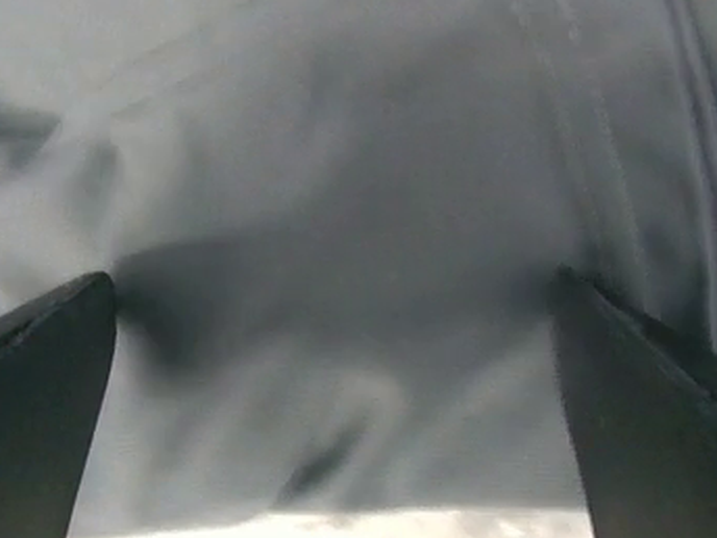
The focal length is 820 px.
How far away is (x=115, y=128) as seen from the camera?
0.508 feet

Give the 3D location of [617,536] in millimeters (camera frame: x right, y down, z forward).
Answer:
(36, 37, 116)

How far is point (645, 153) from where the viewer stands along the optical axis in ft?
0.44

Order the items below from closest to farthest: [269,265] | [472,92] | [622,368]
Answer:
[622,368], [472,92], [269,265]

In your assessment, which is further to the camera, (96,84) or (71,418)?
(96,84)

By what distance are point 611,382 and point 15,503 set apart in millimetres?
82

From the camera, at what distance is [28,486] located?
0.376ft

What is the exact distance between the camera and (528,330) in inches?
6.17

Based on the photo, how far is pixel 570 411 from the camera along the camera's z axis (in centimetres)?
14.2

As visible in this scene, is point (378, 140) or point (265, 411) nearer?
point (378, 140)

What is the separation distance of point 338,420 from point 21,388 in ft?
0.26

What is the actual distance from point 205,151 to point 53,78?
35mm

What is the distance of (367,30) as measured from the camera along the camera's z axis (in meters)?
0.14

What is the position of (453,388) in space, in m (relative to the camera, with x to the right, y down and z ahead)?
(0.019, 0.024, 0.167)

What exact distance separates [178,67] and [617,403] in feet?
0.31

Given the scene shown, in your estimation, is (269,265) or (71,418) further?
(269,265)

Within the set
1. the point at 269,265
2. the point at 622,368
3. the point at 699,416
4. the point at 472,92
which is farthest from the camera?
the point at 269,265

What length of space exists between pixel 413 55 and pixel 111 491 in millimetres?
128

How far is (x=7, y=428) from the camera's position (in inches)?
4.23

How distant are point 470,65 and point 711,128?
0.04 meters

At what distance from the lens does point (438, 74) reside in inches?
5.37

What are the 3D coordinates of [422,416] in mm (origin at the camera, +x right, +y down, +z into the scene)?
(13, 30, 171)

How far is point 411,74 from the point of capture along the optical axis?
137 millimetres
